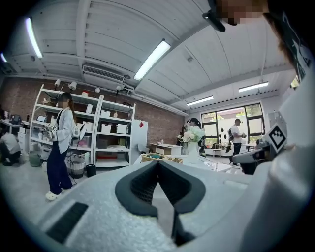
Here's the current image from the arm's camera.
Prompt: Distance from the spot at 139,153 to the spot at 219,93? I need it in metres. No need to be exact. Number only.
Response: 4.05

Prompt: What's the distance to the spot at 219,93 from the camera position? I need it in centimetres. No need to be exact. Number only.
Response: 264

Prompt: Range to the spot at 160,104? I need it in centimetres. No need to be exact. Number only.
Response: 332

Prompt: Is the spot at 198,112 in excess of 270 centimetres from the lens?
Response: yep

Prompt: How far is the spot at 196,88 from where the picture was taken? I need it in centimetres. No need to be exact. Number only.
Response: 261

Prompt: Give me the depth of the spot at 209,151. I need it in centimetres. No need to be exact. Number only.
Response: 362

